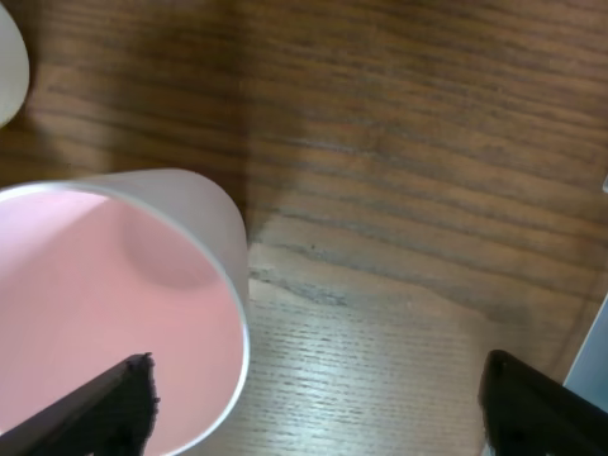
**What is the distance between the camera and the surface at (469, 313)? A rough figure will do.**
The camera sees the surface at (469, 313) at a depth of 8 inches.

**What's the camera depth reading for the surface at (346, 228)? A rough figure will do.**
From the lens, the surface at (346, 228) is about 7 inches away.

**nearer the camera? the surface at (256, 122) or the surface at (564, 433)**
The surface at (256, 122) and the surface at (564, 433) differ in depth, and the closer of them is the surface at (564, 433).

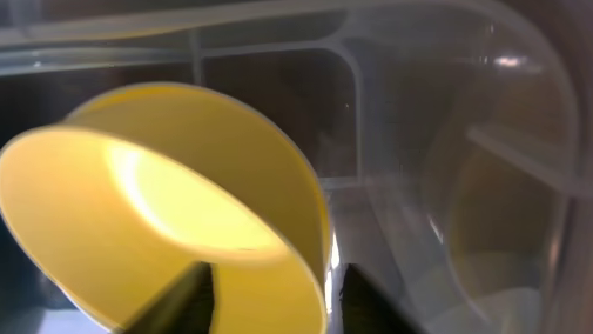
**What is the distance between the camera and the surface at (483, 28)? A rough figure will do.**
The camera sees the surface at (483, 28) at a depth of 7 inches.

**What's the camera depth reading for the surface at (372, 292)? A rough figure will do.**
From the lens, the surface at (372, 292) is about 3 inches away.

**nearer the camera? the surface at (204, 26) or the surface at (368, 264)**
The surface at (204, 26) and the surface at (368, 264) differ in depth, and the closer of them is the surface at (204, 26).

